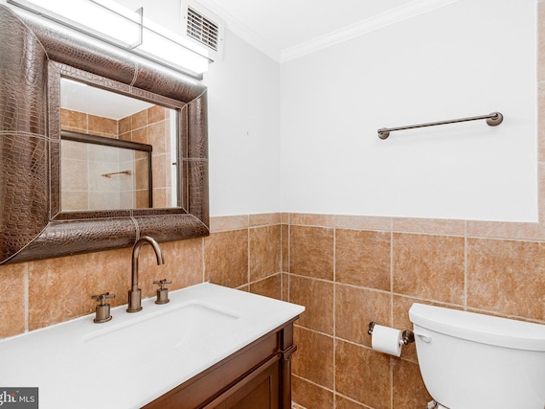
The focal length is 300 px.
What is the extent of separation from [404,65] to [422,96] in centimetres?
19

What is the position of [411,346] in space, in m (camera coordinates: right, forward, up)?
(0.67, 1.42, -0.69)

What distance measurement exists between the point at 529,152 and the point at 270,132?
1267mm

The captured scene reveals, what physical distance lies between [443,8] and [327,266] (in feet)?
4.57

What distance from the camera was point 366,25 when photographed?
1.55m

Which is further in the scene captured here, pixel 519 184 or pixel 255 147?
pixel 255 147

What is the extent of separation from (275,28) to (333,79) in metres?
0.42

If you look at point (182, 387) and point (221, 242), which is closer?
point (182, 387)

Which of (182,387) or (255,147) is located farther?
(255,147)

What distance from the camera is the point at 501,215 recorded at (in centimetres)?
122

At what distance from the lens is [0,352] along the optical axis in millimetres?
802

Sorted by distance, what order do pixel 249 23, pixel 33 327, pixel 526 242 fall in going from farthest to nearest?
pixel 249 23 > pixel 526 242 > pixel 33 327

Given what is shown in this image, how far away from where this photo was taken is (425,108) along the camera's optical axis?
1399 millimetres

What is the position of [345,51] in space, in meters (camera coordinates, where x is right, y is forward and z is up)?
(0.41, 1.64, 0.85)

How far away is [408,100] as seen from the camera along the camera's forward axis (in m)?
1.44

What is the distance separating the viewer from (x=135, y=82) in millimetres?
1136

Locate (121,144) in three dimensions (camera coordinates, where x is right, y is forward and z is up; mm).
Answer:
(-574, 1140, 229)

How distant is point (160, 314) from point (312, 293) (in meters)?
0.95

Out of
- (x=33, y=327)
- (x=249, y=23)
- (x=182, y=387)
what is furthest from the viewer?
(x=249, y=23)

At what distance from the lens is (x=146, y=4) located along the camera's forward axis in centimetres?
119

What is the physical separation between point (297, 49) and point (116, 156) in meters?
1.27

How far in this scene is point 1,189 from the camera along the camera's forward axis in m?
0.84

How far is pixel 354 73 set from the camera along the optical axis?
1.62 m
